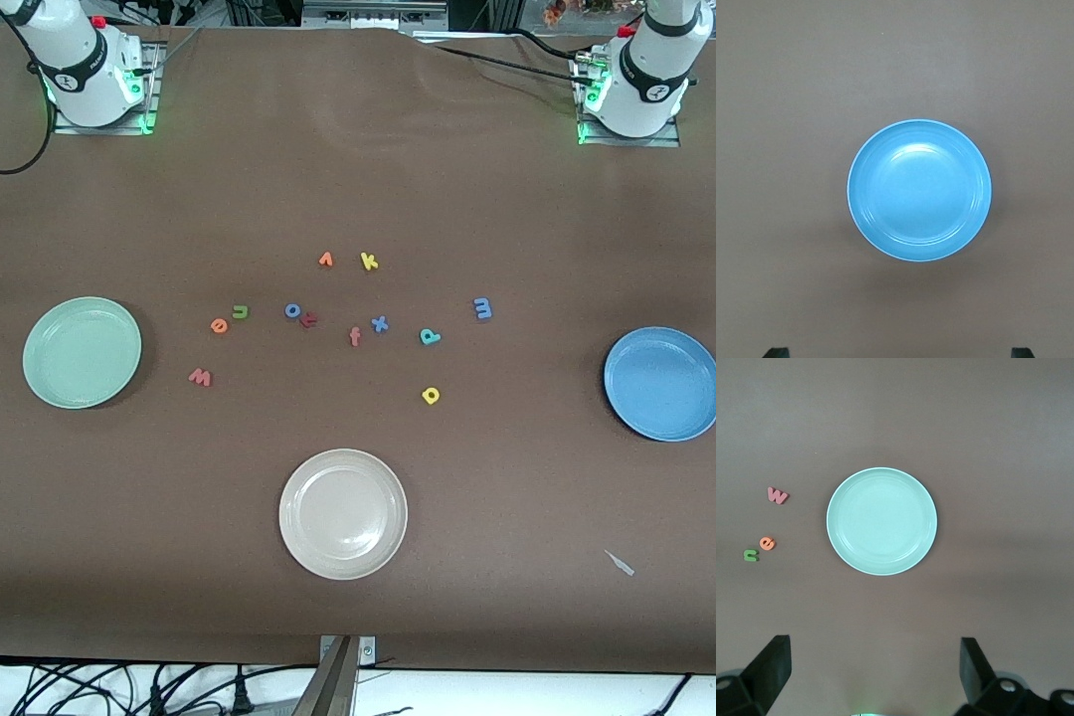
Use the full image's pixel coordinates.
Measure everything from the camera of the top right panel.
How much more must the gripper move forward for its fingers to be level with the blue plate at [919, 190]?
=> 37.7 centimeters.
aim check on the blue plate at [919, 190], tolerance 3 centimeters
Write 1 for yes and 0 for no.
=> 0
